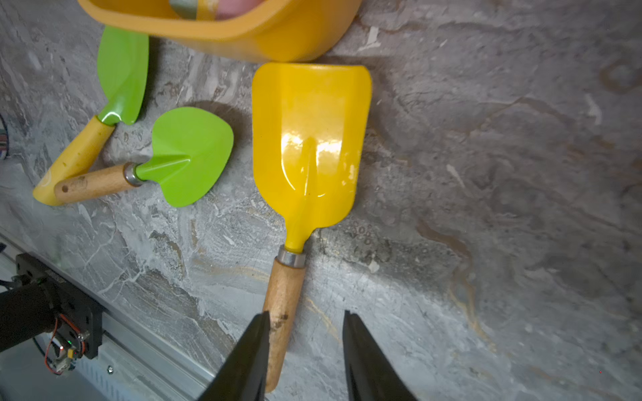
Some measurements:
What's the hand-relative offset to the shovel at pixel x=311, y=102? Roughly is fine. Right 0 cm / up 8 cm / forward 7 cm.
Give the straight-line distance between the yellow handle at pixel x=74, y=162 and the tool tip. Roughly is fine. ~27 cm.
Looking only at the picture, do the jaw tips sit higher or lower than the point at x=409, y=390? Higher.
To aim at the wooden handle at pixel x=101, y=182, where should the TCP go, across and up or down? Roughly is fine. Left 18 cm / up 1 cm.
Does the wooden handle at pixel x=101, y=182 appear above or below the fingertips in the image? Above.
